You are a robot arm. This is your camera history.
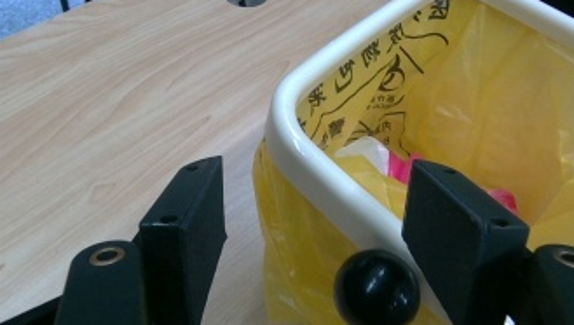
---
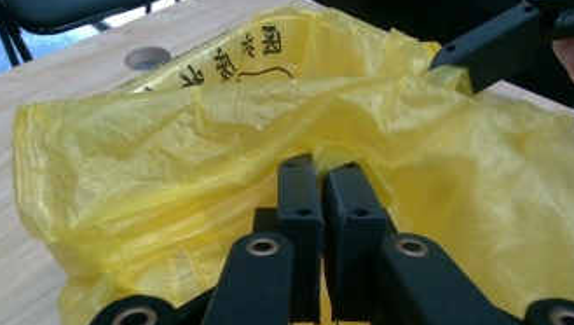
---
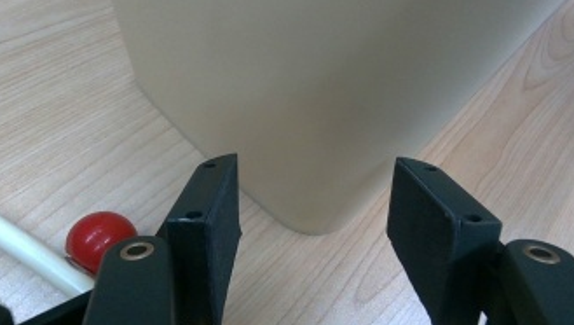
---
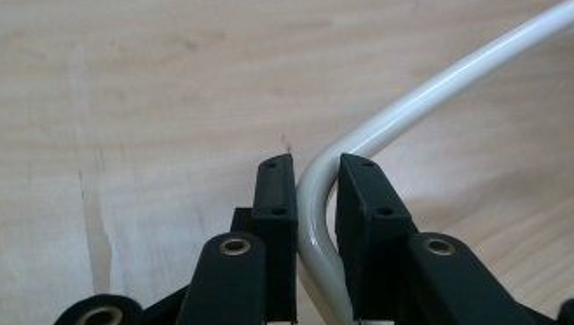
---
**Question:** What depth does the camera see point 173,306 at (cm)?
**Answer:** 6.8 cm

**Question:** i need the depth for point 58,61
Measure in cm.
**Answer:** 20.5 cm

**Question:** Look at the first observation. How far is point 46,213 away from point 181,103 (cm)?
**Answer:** 13.2 cm

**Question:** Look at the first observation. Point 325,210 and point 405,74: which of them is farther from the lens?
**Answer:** point 405,74

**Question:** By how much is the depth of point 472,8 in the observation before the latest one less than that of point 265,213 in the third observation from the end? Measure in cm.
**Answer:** 2.1 cm

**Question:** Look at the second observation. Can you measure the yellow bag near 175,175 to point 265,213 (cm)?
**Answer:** 4.0 cm

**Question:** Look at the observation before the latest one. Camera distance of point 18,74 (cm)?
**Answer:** 18.7 cm

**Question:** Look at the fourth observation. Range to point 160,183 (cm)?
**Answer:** 17.4 cm

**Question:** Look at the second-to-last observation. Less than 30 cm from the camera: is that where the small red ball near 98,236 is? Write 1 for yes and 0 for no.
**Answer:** 1

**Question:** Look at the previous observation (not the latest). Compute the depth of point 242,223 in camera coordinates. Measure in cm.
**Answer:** 16.7 cm

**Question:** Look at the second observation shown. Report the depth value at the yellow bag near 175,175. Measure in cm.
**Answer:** 11.7 cm

